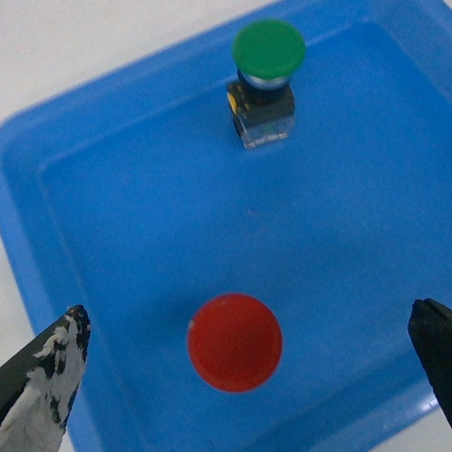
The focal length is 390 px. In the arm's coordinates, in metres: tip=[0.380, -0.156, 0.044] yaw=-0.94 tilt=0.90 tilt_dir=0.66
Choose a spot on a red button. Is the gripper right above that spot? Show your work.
Red button: at (235, 343)
Going straight down, the gripper lands at: (247, 338)
Error right in the picture ≈ -0.005 m
Error up in the picture ≈ -0.001 m
Picture right, in the arm's axes = (cos(yaw), sin(yaw)) = (cos(-0.94), sin(-0.94)) = (0.590, -0.808)
Picture up, in the arm's axes = (-sin(yaw), cos(yaw)) = (0.808, 0.590)
Move = error right * picture right + error up * picture up = -0.005 * (0.590, -0.808) + (-0.001) * (0.808, 0.590) = (-0.004, 0.003) m
Target = tip + move = (0.380, -0.156) + (-0.004, 0.003) = (0.376, -0.153) m
Length of the move = sqrt((-0.004)^2 + 0.003^2) = 0.005 m
Lined up (within 0.02 m)? 0.005 < 0.02, so yes
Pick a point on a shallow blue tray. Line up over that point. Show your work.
Shallow blue tray: at (142, 210)
Going straight down, the gripper lands at: (247, 338)
Error right in the picture ≈ -0.064 m
Error up in the picture ≈ 0.091 m
Picture right, in the arm's axes = (cos(yaw), sin(yaw)) = (cos(-0.94), sin(-0.94)) = (0.590, -0.808)
Picture up, in the arm's axes = (-sin(yaw), cos(yaw)) = (0.808, 0.590)
Move = error right * picture right + error up * picture up = -0.064 * (0.590, -0.808) + 0.091 * (0.808, 0.590) = (0.036, 0.105) m
Target = tip + move = (0.380, -0.156) + (0.036, 0.105) = (0.416, -0.051) m
Length of the move = sqrt(0.036^2 + 0.105^2) = 0.111 m
Already lined up (within 0.02 m)? 0.111 >= 0.02, so no
